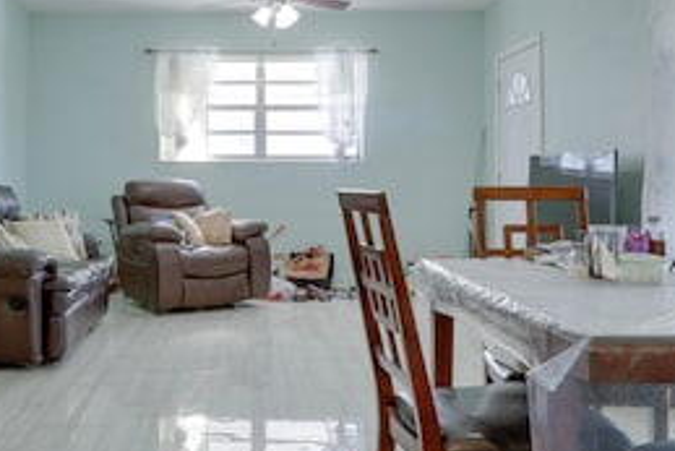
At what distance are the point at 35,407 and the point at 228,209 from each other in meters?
3.61

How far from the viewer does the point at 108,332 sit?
17.8 ft

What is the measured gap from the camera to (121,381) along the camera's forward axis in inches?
164

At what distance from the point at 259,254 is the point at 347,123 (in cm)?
187

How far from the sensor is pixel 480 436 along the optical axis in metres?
1.90

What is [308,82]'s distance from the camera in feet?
26.1

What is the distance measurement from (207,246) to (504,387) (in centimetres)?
443

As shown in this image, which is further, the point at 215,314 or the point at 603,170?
the point at 215,314

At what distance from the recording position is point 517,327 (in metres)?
1.74

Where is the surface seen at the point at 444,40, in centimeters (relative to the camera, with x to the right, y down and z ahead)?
(96, -173, 798)

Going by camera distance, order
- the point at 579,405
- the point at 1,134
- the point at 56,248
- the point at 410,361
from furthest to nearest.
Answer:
the point at 1,134, the point at 56,248, the point at 410,361, the point at 579,405

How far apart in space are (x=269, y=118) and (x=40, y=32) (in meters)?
2.30

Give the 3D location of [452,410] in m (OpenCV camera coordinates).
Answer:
(0.25, 0.41, 2.07)

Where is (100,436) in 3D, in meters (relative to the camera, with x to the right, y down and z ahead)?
(-0.92, 0.81, 3.29)

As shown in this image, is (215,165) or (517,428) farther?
(215,165)

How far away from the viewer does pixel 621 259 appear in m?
2.19

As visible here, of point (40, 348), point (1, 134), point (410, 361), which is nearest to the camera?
point (410, 361)

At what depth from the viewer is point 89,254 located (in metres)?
5.80

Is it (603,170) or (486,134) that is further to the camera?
(486,134)

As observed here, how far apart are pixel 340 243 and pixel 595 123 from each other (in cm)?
315

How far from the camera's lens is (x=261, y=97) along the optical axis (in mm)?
7918

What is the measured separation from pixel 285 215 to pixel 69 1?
275 cm

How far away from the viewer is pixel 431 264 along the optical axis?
2.53 meters
